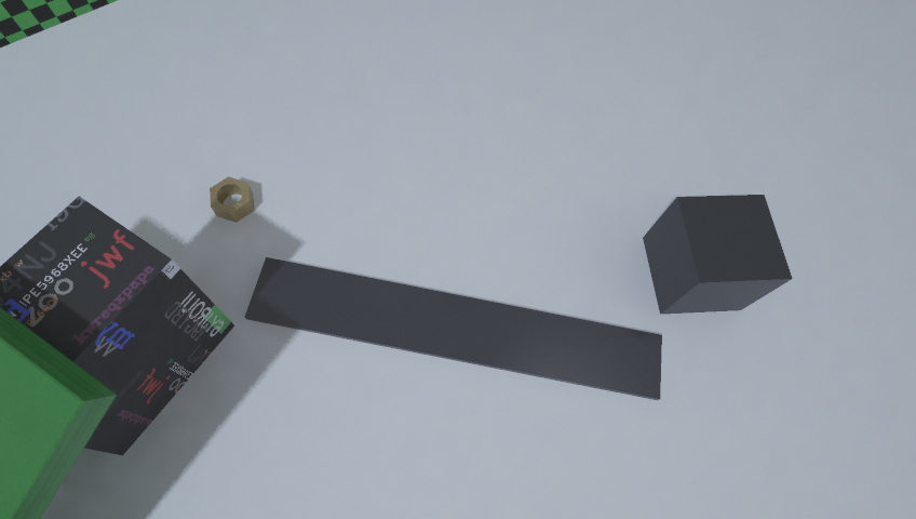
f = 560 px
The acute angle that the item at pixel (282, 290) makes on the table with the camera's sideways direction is 10 deg.
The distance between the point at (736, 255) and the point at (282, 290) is 21.6 cm.
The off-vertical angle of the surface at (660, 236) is 0 deg.
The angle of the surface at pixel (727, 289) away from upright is 0 deg.
